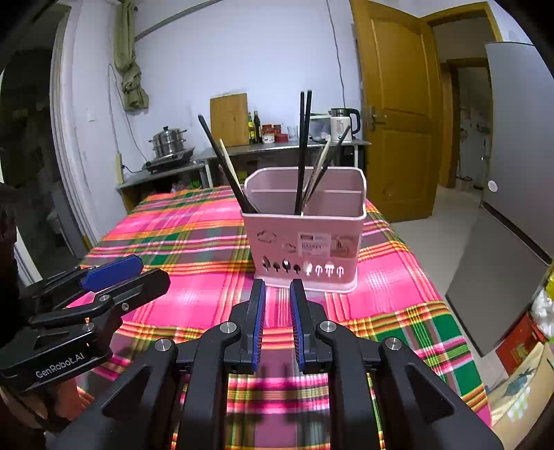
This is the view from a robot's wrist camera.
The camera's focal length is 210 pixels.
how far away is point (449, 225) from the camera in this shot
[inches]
Looks like 62.0 in.
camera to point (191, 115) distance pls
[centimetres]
It's 147.7 cm away.
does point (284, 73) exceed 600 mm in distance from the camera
yes
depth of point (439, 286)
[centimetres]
It's 103.3 cm away.
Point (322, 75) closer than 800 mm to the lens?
no
